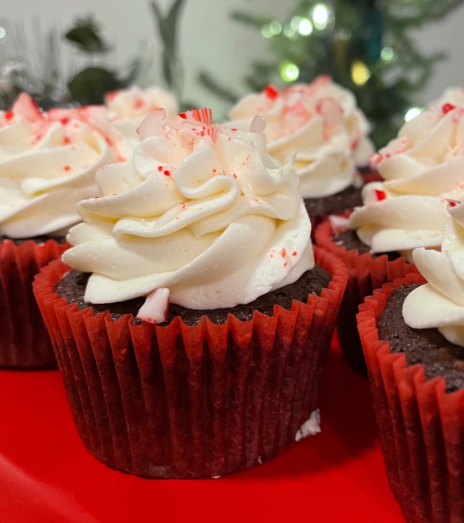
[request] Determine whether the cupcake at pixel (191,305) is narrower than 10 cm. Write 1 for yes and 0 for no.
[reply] 1
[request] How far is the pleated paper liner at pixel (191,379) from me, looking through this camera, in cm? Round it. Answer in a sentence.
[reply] The distance from the camera to the pleated paper liner at pixel (191,379) is 17 cm.
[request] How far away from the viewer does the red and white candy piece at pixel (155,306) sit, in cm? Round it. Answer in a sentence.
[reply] The camera sees the red and white candy piece at pixel (155,306) at a depth of 16 cm.
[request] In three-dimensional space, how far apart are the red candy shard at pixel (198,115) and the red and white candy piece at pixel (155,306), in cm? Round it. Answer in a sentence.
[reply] The estimated distance from the red and white candy piece at pixel (155,306) to the red candy shard at pixel (198,115) is 5 cm.
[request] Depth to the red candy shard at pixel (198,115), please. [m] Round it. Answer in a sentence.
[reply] The camera is separated from the red candy shard at pixel (198,115) by 0.18 m.
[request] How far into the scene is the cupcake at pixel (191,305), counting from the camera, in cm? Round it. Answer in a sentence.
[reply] The z-distance from the camera to the cupcake at pixel (191,305) is 17 cm.
